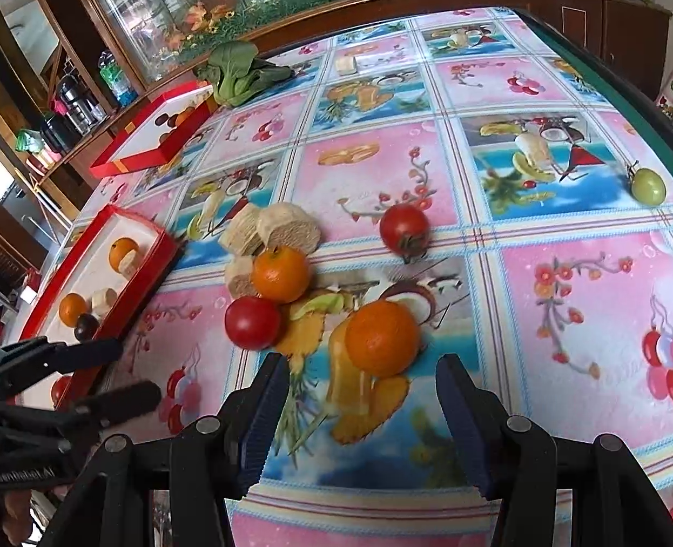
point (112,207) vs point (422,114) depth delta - 2.6 in.
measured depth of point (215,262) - 9.9 in.
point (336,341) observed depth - 7.1 in.
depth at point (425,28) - 16.4 in.
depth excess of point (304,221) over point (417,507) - 3.7 in.
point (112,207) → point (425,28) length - 20.8 in.
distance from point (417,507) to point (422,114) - 11.8 in.
